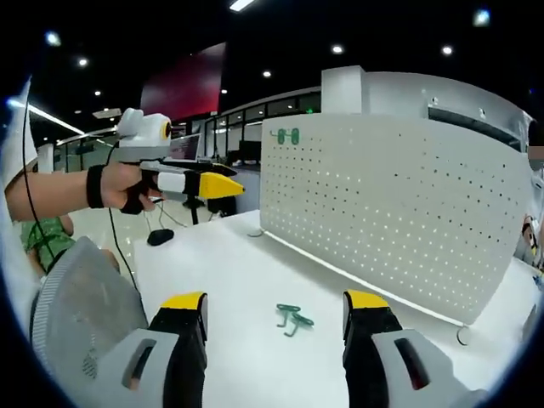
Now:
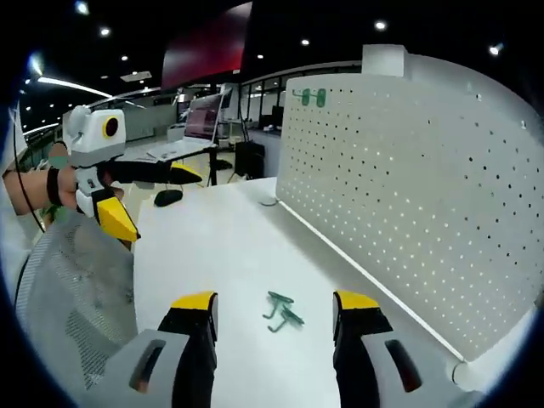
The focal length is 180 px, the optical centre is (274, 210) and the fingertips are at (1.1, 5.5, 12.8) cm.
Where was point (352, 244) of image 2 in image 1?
[337, 256]
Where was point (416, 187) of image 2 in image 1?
[388, 200]
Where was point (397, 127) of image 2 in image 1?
[362, 155]
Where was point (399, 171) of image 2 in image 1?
[369, 189]
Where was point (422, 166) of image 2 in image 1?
[390, 182]
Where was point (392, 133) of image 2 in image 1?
[360, 160]
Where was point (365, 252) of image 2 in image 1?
[349, 260]
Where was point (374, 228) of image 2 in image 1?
[353, 239]
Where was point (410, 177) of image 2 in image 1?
[377, 192]
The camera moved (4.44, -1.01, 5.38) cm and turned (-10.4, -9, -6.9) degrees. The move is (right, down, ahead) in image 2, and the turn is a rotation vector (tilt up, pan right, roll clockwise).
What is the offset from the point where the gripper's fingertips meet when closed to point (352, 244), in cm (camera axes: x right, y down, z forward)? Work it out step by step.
Same point in image 1: (337, 256)
Lens distortion: too large to triangulate
Depth by eye ≈ 34.2 cm
Right of the camera ≈ 16.0 cm
Down from the camera ≈ 7.1 cm
Offset = (right, down, depth) - fingertips = (16.0, 7.1, 34.2) - (1.1, 5.5, 12.8) = (14.9, 1.6, 21.4) cm
Between the fingers? no
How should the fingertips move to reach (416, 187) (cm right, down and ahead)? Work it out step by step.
Same point in image 1: (388, 200)
Lens distortion: too large to triangulate
Depth by eye ≈ 20.6 cm
Right of the camera ≈ 21.3 cm
Down from the camera ≈ -3.4 cm
Offset = (right, down, depth) - fingertips = (21.3, -3.4, 20.6) - (1.1, 5.5, 12.8) = (20.2, -8.9, 7.8) cm
Between the fingers? no
